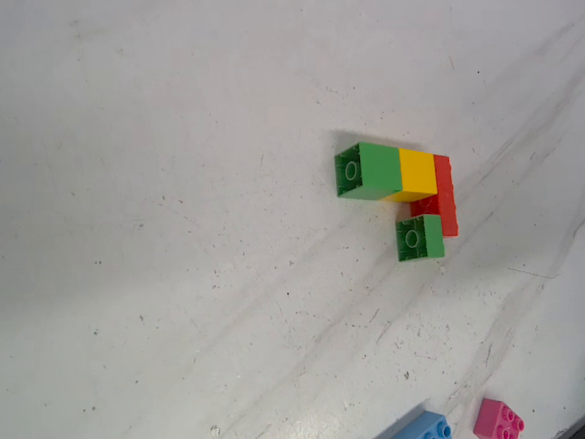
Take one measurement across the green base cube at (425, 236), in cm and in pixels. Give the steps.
Actual span: about 3.5 cm
Opposite edges: (397, 239), (443, 235)
Apparent span = sqrt((443 - 397)^2 + (239 - 235)^2) = 46 px
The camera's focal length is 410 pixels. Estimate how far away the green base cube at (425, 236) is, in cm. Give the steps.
Distance = focal length * actual span / apparent span = 410 * 3.5 / 46 = 31.2 cm
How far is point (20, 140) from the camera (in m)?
0.215
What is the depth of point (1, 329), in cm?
20.0
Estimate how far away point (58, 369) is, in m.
0.210
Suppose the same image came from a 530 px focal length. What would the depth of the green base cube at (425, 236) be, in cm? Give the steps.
Distance = focal length * actual span / apparent span = 530 * 3.5 / 46 = 40.3 cm
